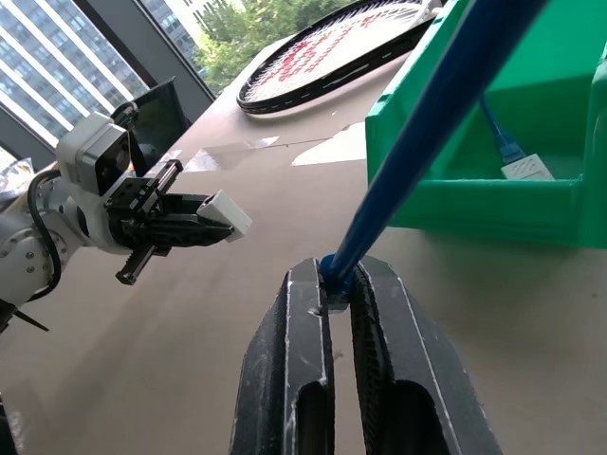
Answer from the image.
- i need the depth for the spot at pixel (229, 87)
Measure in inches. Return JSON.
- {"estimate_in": 29.3}
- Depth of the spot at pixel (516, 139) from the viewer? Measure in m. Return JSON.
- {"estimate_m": 0.237}
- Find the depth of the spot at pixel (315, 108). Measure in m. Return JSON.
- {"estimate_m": 0.450}
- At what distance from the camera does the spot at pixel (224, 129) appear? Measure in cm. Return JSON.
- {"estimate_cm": 59.3}
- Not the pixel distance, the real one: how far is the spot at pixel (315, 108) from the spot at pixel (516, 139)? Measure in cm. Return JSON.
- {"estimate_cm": 25.9}
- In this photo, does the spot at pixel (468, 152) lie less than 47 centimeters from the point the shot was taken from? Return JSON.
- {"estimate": true}
